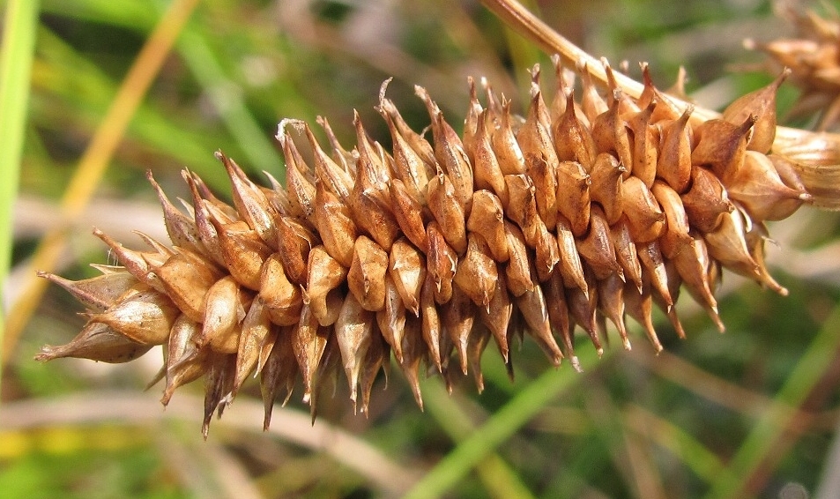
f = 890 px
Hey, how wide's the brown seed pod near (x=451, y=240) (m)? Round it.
about 0.01 metres

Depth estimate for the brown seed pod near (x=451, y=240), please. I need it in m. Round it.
about 0.03 metres

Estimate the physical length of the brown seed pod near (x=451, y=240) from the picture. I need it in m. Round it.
about 0.03 metres

